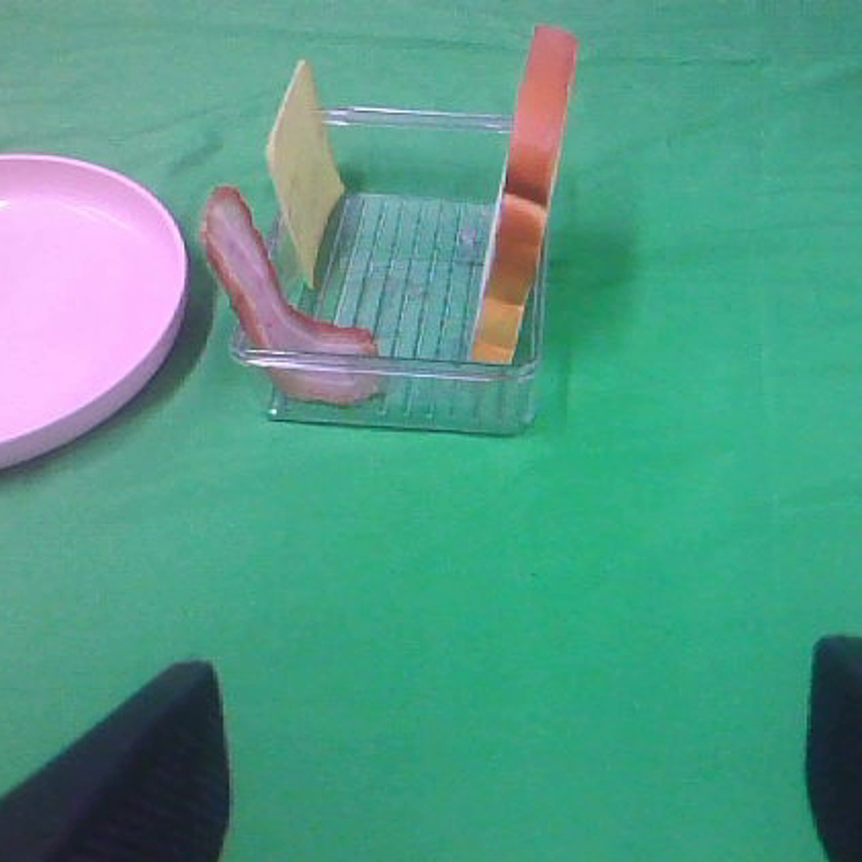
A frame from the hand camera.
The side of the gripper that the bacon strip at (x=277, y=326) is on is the left.
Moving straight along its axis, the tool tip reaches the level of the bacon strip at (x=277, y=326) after 13.6 inches.
